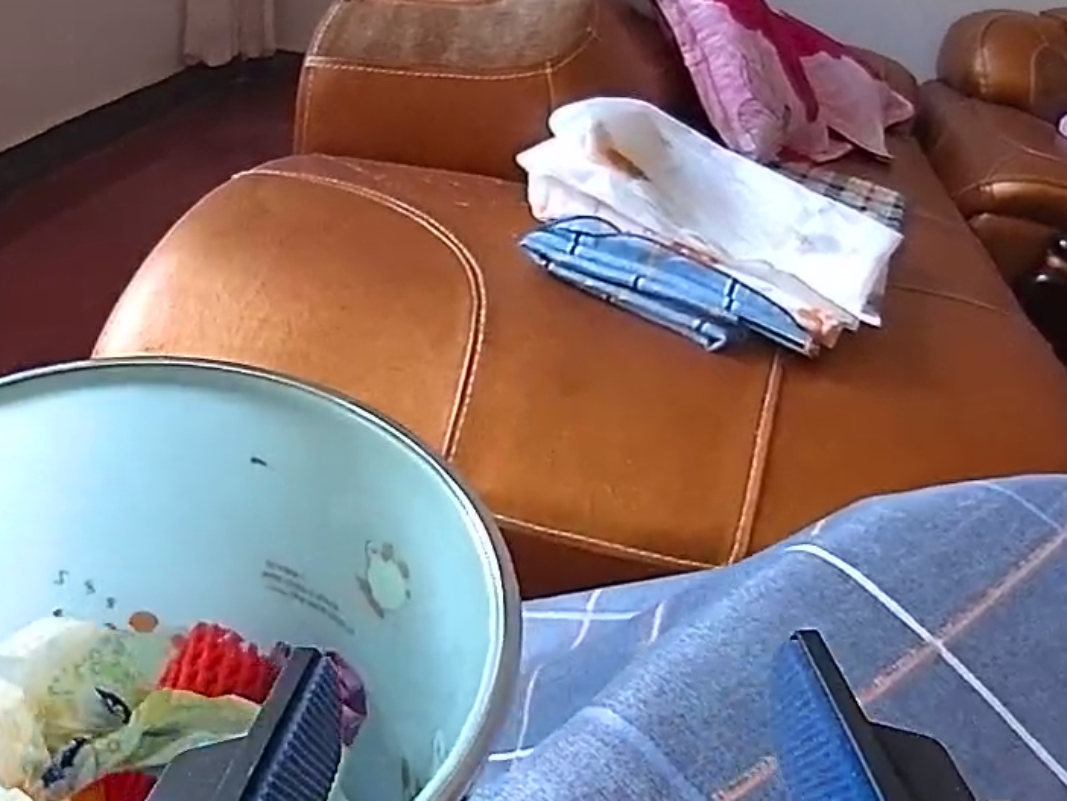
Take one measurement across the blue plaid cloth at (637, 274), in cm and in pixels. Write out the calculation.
Actual size: about 28.2 cm
Endpoints: (541, 228), (807, 355)
Size in the image = sqrt((807 - 541)^2 + (355 - 228)^2) = 295 px
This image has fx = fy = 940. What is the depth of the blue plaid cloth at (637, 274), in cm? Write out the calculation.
Depth = focal length * actual size / size in the image = 940 * 28.2 / 295 = 89.9 cm
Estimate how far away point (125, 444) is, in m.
0.316
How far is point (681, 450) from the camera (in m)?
0.779
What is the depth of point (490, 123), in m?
1.100
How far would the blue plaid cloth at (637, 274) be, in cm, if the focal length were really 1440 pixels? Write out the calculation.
Depth = focal length * actual size / size in the image = 1440 * 28.2 / 295 = 137.7 cm
